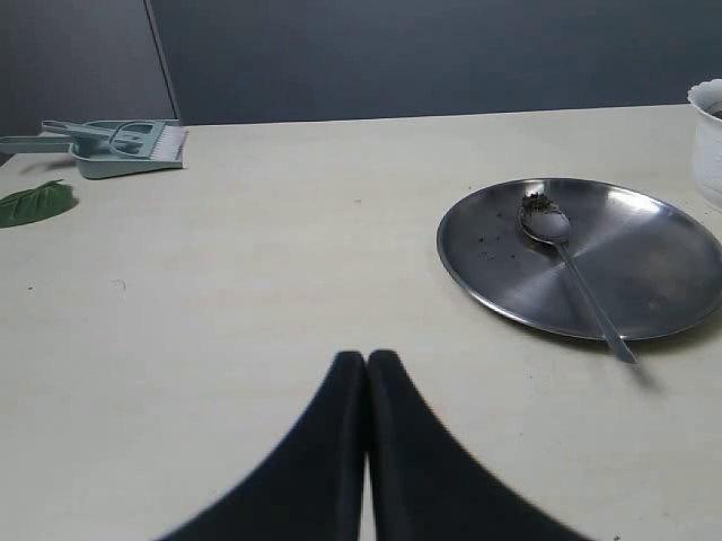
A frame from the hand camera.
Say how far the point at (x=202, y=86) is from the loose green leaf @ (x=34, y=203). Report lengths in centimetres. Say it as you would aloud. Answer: fifty-three centimetres
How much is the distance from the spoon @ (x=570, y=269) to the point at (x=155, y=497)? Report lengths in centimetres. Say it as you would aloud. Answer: thirty-one centimetres
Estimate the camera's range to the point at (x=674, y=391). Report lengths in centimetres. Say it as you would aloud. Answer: thirty-two centimetres
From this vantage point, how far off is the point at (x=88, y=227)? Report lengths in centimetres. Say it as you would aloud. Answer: fifty-one centimetres
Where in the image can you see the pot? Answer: (x=710, y=135)
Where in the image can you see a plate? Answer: (x=654, y=259)
